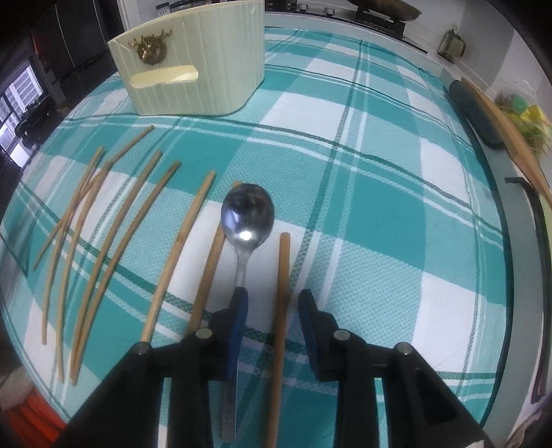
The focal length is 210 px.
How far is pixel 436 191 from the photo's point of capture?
6.50 inches

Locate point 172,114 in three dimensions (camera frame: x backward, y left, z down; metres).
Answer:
(-0.200, 0.118, -0.147)

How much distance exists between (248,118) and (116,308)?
0.701ft

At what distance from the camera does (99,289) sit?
122 mm

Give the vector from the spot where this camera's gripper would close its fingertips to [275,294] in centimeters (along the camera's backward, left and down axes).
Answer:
(-0.1, -0.1, -0.1)

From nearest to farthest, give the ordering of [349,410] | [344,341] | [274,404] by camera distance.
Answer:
[349,410]
[344,341]
[274,404]

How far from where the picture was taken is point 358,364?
0.201 ft

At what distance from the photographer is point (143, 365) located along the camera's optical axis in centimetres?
5.7

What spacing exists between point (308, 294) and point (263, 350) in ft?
0.150

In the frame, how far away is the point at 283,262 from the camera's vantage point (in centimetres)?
13.7

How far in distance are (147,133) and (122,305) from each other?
18.4 cm

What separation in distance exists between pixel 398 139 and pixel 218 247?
0.223 meters

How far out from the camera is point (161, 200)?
6.12 inches

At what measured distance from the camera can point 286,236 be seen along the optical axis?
144 mm

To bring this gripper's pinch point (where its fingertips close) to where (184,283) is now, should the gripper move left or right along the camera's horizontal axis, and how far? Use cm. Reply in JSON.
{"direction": "left", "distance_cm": 6.0}

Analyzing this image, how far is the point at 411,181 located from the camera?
168 mm

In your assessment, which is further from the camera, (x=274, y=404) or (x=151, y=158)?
(x=151, y=158)

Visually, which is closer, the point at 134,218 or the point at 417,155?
the point at 134,218

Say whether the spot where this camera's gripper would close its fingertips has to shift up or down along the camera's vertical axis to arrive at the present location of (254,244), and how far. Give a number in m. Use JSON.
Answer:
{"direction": "up", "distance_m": 0.032}

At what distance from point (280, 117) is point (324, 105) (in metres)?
0.061

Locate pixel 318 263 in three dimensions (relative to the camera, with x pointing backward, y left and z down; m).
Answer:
(-0.138, -0.031, 0.017)

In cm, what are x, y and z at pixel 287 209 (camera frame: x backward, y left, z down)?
(-15.3, -1.1, -2.1)

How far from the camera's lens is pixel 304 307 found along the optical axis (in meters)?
0.107

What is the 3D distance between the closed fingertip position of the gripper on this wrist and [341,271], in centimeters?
4.8

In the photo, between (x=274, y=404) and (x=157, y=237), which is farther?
(x=157, y=237)

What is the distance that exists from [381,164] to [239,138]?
0.449ft

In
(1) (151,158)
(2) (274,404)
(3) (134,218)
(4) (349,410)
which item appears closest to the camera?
(4) (349,410)
